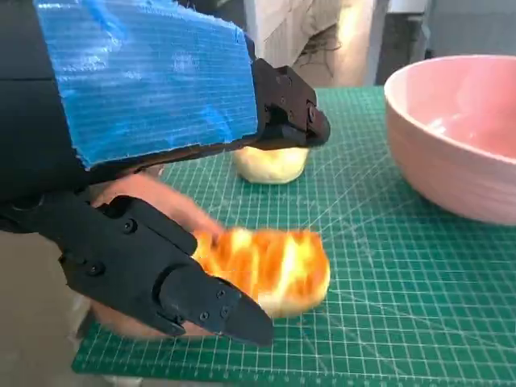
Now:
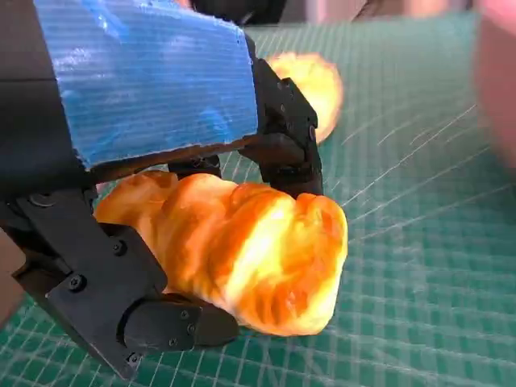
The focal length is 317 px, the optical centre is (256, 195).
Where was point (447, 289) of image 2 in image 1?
[382, 260]
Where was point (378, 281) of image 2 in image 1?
[346, 260]
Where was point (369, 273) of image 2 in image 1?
[340, 256]
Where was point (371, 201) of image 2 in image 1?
[334, 215]
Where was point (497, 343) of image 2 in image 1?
[409, 284]
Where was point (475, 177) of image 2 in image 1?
[392, 197]
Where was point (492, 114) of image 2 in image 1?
[396, 161]
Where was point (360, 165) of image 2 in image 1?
[324, 193]
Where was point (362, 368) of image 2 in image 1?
[342, 306]
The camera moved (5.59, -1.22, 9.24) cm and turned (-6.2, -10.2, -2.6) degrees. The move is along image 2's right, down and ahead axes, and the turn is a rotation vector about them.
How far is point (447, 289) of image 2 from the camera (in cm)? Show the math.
In image 1: (382, 260)
Lens distortion: small
With the camera's turn undone = (382, 260) rotated by (6.2, 10.2, 2.6) degrees = (447, 236)
Parallax in y = 236 - 289 = -53 px
Pixels from centre = 236 - 195 = 41 px
Depth = (focal length · move down - pixels from centre · move ahead) / parallax = (317 · (-1.22) - 41 · 9.24) / (-53) = (-386.74 - 378.84) / (-53) = -765.58 / (-53) = 14.4 cm
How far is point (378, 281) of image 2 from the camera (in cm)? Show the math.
In image 1: (346, 260)
Lens distortion: small
With the camera's turn undone = (346, 260) rotated by (6.2, 10.2, 2.6) degrees = (406, 234)
Parallax in y = 234 - 281 = -47 px
Pixels from centre = 234 - 195 = 39 px
Depth = (focal length · move down - pixels from centre · move ahead) / parallax = (317 · (-1.22) - 39 · 9.24) / (-47) = (-386.74 - 360.36) / (-47) = -747.1 / (-47) = 15.9 cm
